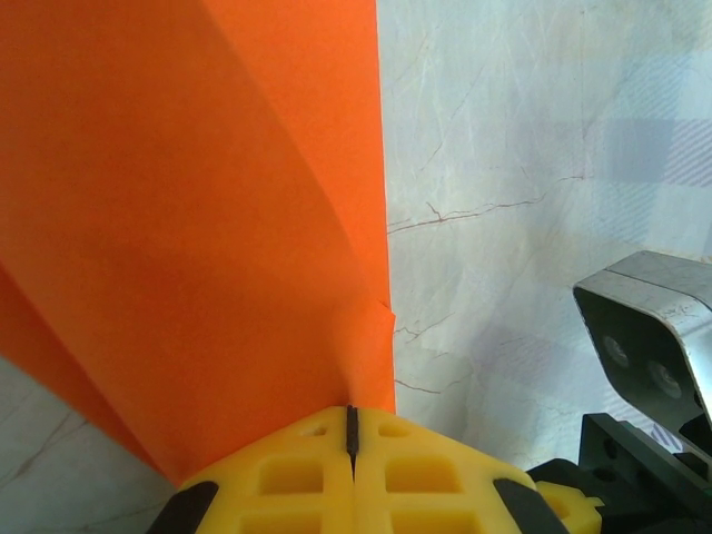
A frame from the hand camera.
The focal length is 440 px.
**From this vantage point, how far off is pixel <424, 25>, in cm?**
I'd estimate 8.7 cm.

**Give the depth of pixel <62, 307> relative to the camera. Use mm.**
That's 52 mm.

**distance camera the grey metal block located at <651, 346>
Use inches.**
I'd say 4.3 in.

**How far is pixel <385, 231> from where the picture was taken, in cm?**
About 9.0 cm from the camera.

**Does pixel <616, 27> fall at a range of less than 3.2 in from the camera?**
Nope

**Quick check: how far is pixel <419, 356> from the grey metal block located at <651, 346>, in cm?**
My estimate is 5.9 cm.

